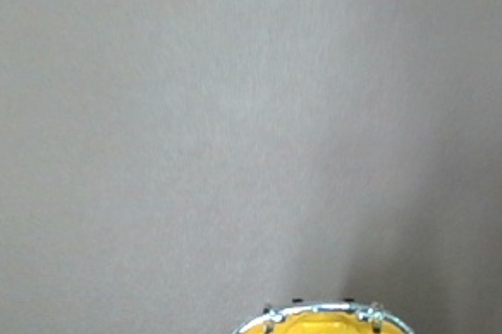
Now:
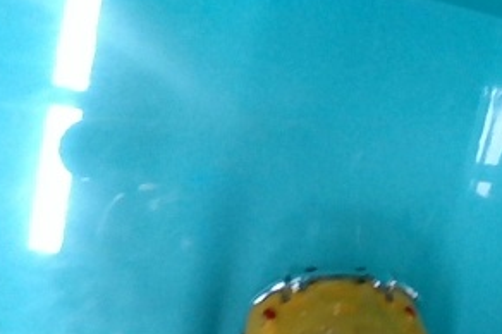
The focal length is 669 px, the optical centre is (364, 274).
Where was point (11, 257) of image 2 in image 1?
out of view
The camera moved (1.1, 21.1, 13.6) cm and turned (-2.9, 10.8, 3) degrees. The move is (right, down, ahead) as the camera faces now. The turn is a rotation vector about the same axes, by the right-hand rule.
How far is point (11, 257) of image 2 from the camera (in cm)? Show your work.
Same point in image 1: out of view, so can't triangulate
Estimated depth ≈ 15.0 cm
